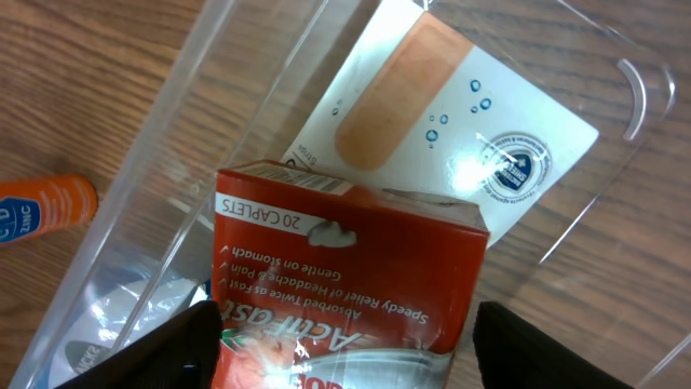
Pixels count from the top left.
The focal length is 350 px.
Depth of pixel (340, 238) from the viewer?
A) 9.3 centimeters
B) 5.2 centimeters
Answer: A
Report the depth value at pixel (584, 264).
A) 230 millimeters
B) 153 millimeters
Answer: B
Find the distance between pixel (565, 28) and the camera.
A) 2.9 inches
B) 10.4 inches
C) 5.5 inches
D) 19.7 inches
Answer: C
